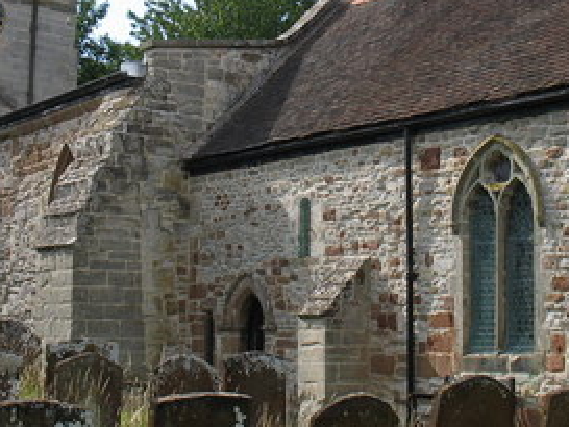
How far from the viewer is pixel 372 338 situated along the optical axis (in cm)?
1813

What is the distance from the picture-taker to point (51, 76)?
39003 millimetres

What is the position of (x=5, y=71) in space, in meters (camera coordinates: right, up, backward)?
(-8.24, 4.19, -38.21)

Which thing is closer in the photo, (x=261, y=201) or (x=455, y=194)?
(x=455, y=194)

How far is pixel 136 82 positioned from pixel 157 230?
2.58 metres

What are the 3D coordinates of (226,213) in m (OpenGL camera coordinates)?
(-0.95, 0.00, -21.10)

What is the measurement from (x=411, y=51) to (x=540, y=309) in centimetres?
563

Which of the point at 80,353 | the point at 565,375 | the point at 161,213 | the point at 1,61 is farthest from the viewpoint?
the point at 1,61

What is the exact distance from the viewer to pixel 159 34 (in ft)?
156

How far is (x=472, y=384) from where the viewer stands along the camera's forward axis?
34.2 ft

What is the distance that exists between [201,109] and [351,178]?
458 centimetres

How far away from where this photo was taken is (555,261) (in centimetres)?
1581

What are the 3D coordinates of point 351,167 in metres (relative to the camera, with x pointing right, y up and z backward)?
(0.97, 0.67, -18.73)

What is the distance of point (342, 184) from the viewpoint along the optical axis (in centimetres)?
1884

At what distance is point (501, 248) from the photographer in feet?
54.5

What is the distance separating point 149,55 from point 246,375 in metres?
10.4

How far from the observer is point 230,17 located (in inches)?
1765

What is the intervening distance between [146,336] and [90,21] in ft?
104

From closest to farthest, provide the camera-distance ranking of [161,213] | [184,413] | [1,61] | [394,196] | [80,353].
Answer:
1. [184,413]
2. [80,353]
3. [394,196]
4. [161,213]
5. [1,61]

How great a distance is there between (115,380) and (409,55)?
918 centimetres

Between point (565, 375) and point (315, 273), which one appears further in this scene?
point (315, 273)

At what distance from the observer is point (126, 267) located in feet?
69.8

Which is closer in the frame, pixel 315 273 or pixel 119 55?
pixel 315 273
